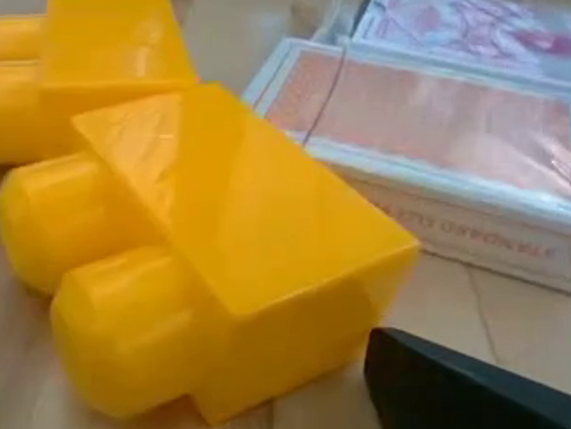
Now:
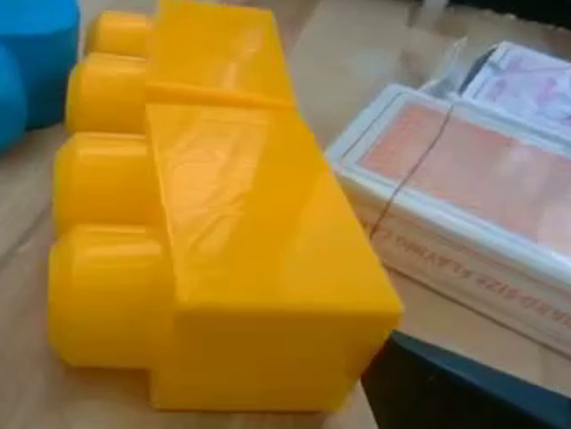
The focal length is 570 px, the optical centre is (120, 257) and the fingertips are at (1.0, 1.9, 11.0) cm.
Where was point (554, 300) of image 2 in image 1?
[471, 221]
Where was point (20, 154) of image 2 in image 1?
out of view
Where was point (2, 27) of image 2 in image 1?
out of view
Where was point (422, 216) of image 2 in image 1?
[332, 161]
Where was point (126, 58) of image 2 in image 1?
[23, 62]
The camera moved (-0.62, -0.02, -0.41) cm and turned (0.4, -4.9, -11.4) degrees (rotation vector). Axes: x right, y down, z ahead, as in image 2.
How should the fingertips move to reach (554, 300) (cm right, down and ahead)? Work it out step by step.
Same point in image 1: (471, 221)
Lens distortion: small, but there's too little parallax to triangulate reliably
Depth ≈ 12.5 cm
Right of the camera ≈ 9.7 cm
Down from the camera ≈ 1.0 cm
Offset = (right, down, depth) - fingertips = (9.7, 1.0, 12.5) - (1.0, 1.9, 11.0) = (8.7, -0.9, 1.5) cm
Would closing now pinch that exact spot? no
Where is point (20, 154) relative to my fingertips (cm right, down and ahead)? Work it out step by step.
Same point in image 1: out of view, so can't triangulate
Depth ≈ 16.5 cm
Right of the camera = (x - centre x) * depth / focal length = (20 - 120) * 16.5 / 570 = -2.9 cm
Down from the camera = (y - centre y) * depth / focal length = (154 - 257) * 16.5 / 570 = -3.0 cm
Offset = (right, down, depth) - fingertips = (-2.9, -3.0, 16.5) - (1.0, 1.9, 11.0) = (-3.9, -4.9, 5.5) cm
Would closing now pinch that exact spot? no
